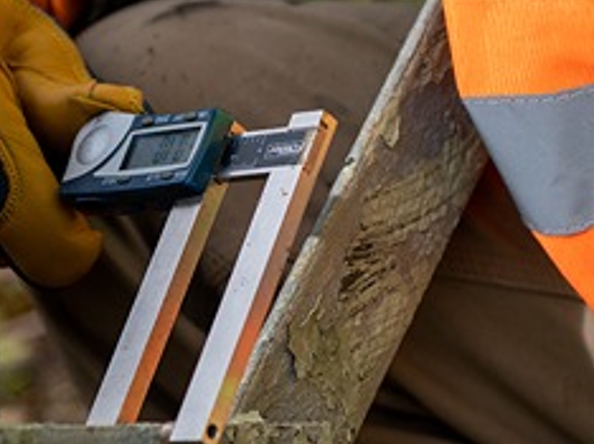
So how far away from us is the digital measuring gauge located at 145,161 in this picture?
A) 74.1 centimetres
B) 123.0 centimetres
B
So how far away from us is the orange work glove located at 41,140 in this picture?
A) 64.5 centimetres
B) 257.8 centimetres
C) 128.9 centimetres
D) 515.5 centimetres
C
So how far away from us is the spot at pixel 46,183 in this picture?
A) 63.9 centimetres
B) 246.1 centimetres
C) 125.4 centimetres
C
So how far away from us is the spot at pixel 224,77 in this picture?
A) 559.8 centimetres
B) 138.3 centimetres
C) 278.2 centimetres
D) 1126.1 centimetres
B
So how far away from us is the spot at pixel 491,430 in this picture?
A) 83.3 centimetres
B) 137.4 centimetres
B
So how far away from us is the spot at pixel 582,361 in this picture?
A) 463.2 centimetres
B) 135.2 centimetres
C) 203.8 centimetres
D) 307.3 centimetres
B
